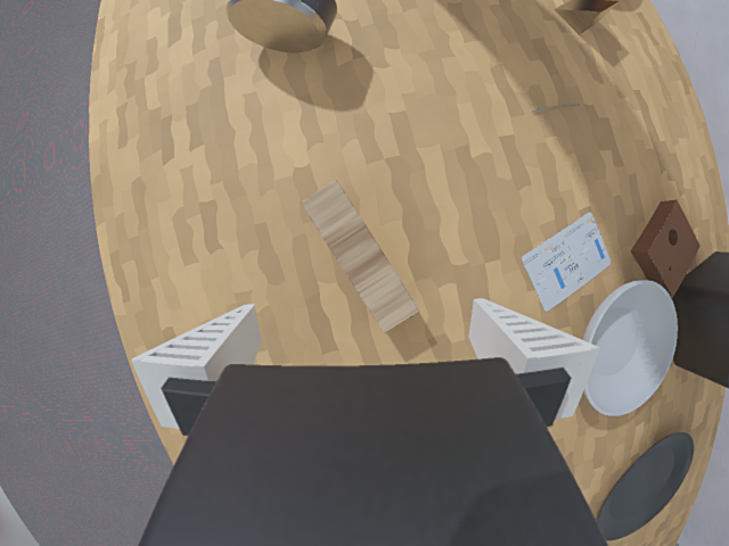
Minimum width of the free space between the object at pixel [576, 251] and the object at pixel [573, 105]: 9.8 cm
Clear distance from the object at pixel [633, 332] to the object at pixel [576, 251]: 2.4 cm
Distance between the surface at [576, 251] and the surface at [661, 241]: 9.6 cm
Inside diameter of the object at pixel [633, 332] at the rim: 12.0 cm
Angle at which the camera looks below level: 85 degrees
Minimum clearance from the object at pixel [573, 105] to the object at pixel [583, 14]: 9.2 cm
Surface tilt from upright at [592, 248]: 90 degrees
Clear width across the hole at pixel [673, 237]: 1.7 cm
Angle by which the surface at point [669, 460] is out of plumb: 89 degrees
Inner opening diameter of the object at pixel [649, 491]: 17.8 cm
